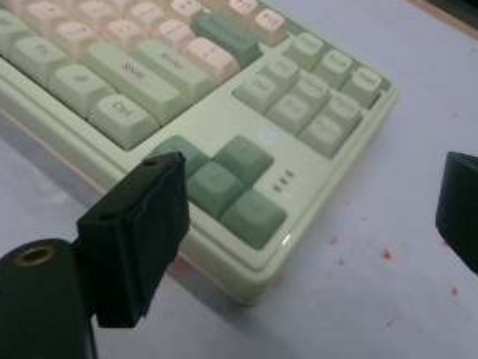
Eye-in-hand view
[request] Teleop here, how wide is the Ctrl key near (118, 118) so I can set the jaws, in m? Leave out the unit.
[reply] 0.023
